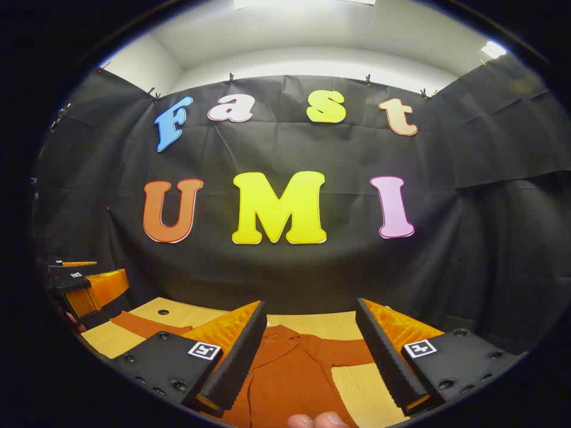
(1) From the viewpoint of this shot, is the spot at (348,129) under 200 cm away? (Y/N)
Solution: Y
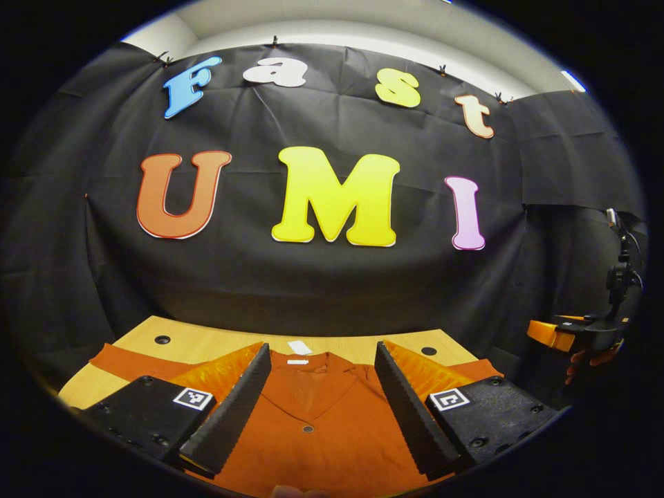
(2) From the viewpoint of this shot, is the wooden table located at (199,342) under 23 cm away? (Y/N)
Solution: N
